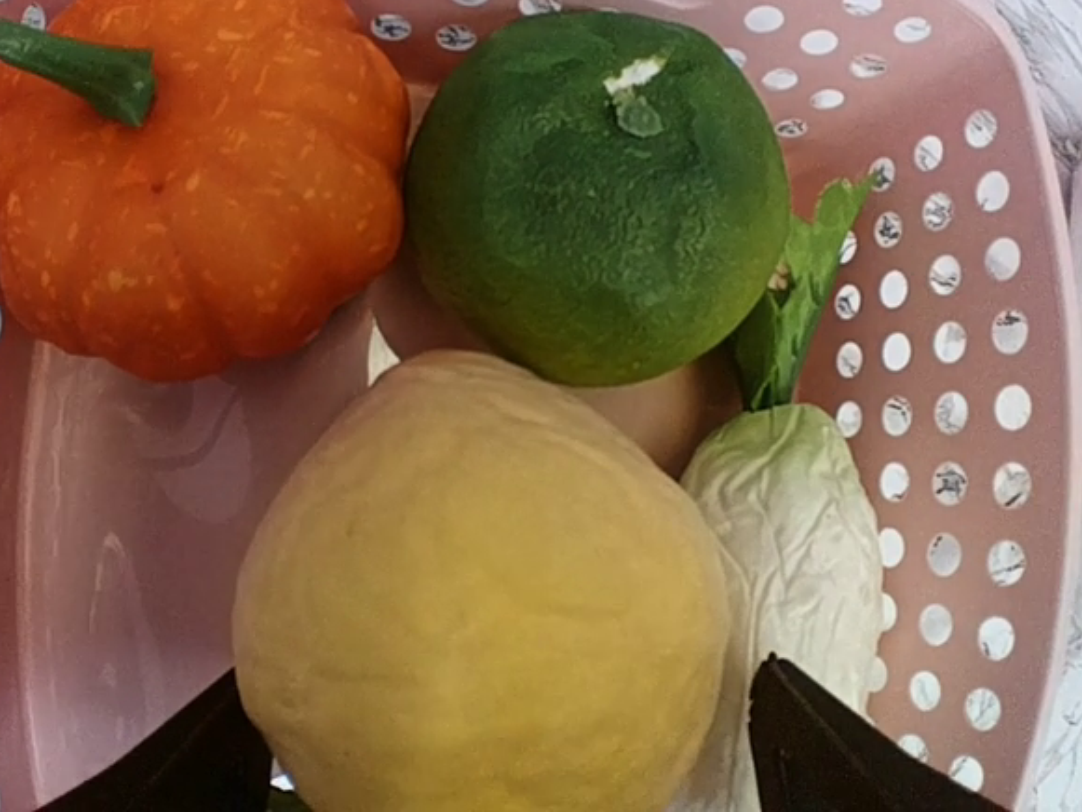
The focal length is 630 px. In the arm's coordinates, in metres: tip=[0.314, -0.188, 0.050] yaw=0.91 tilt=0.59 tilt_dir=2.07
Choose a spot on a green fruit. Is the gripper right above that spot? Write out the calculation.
Green fruit: pixel (596, 198)
Going straight down, the gripper lands at: (511, 705)
Offset right in the picture: about 0.011 m
Offset up in the picture: about 0.080 m
Picture right, in the arm's axes = (cos(yaw), sin(yaw)) = (cos(0.91), sin(0.91)) = (0.614, 0.790)
Picture up, in the arm's axes = (-sin(yaw), cos(yaw)) = (-0.790, 0.614)
Move = offset right * picture right + offset up * picture up = 0.011 * (0.614, 0.790) + 0.080 * (-0.790, 0.614) = (-0.056, 0.058) m
Target = tip + move = (0.314, -0.188) + (-0.056, 0.058) = (0.258, -0.130) m
Length of the move = sqrt((-0.056)^2 + 0.058^2) = 0.081 m
Lined up (within 0.02 m)? 0.081 >= 0.02, so no
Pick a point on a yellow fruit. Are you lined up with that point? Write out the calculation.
Yellow fruit: pixel (477, 609)
Going straight down, the gripper lands at: (511, 705)
Offset right in the picture: about -0.010 m
Offset up in the picture: about 0.025 m
Picture right, in the arm's axes = (cos(yaw), sin(yaw)) = (cos(0.91), sin(0.91)) = (0.614, 0.790)
Picture up, in the arm's axes = (-sin(yaw), cos(yaw)) = (-0.790, 0.614)
Move = offset right * picture right + offset up * picture up = -0.010 * (0.614, 0.790) + 0.025 * (-0.790, 0.614) = (-0.026, 0.007) m
Target = tip + move = (0.314, -0.188) + (-0.026, 0.007) = (0.288, -0.181) m
Length of the move = sqrt((-0.026)^2 + 0.007^2) = 0.027 m
Lined up (within 0.02 m)? 0.027 >= 0.02, so no
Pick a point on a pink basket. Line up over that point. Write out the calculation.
Pink basket: pixel (1015, 291)
Going straight down, the gripper lands at: (511, 705)
Offset right in the picture: about 0.094 m
Offset up in the picture: about 0.068 m
Picture right, in the arm's axes = (cos(yaw), sin(yaw)) = (cos(0.91), sin(0.91)) = (0.614, 0.790)
Picture up, in the arm's axes = (-sin(yaw), cos(yaw)) = (-0.790, 0.614)
Move = offset right * picture right + offset up * picture up = 0.094 * (0.614, 0.790) + 0.068 * (-0.790, 0.614) = (0.004, 0.116) m
Target = tip + move = (0.314, -0.188) + (0.004, 0.116) = (0.318, -0.072) m
Length of the move = sqrt(0.004^2 + 0.116^2) = 0.116 m
Lined up before the move (within 0.02 m)? 0.116 >= 0.02, so no
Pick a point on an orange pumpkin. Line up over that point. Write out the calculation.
Orange pumpkin: pixel (179, 162)
Going straight down, the gripper lands at: (511, 705)
Offset right in the picture: about -0.050 m
Offset up in the picture: about 0.083 m
Picture right, in the arm's axes = (cos(yaw), sin(yaw)) = (cos(0.91), sin(0.91)) = (0.614, 0.790)
Picture up, in the arm's axes = (-sin(yaw), cos(yaw)) = (-0.790, 0.614)
Move = offset right * picture right + offset up * picture up = -0.050 * (0.614, 0.790) + 0.083 * (-0.790, 0.614) = (-0.096, 0.011) m
Target = tip + move = (0.314, -0.188) + (-0.096, 0.011) = (0.218, -0.177) m
Length of the move = sqrt((-0.096)^2 + 0.011^2) = 0.097 m
Lined up before the move (within 0.02 m)? 0.097 >= 0.02, so no
